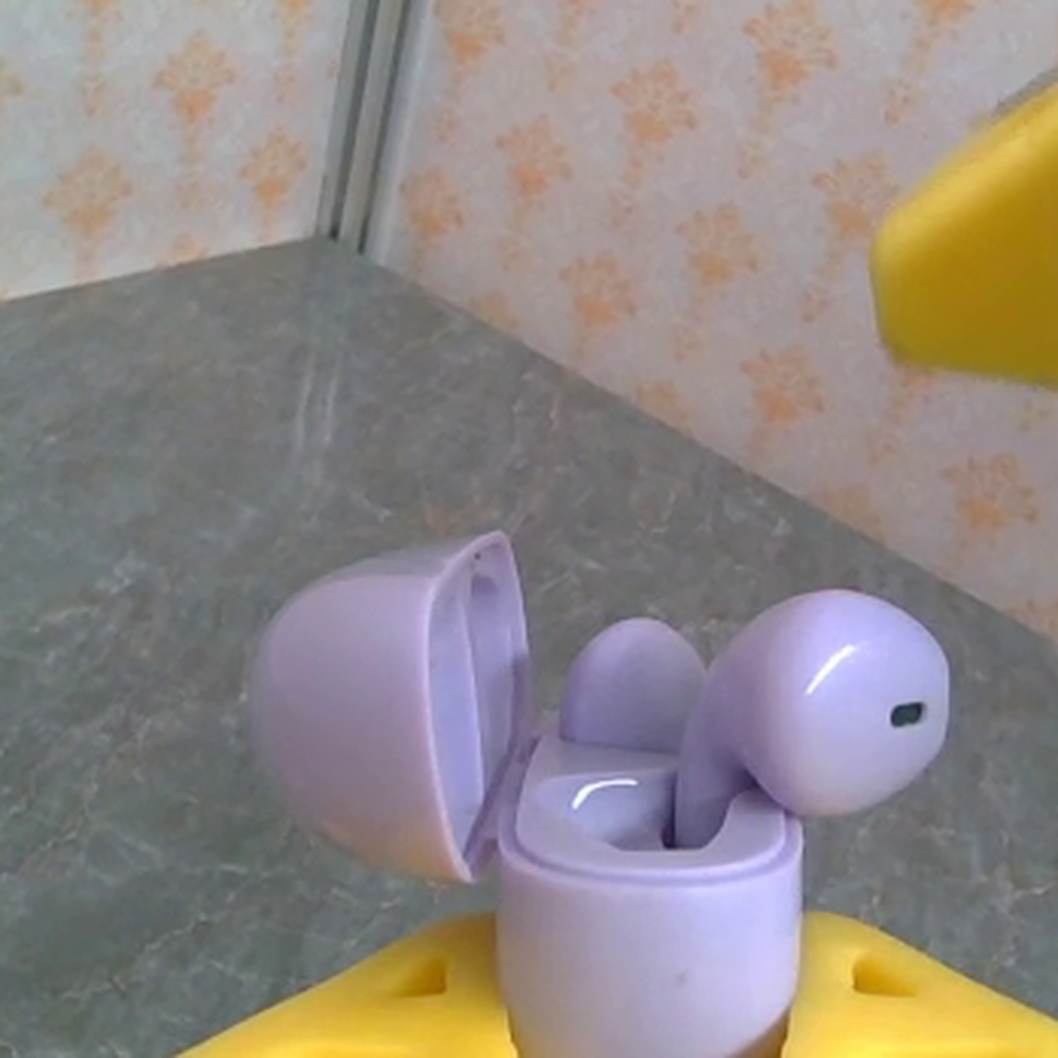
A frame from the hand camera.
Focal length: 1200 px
Q: If the image were flipped vertically, which would be further left, the lid or the seated earbud at [819, 706]?
A: the lid
Q: Suppose the image is mirrored across its horizontal midline. Is the seated earbud at [819, 706] then right or left of centre?
A: right
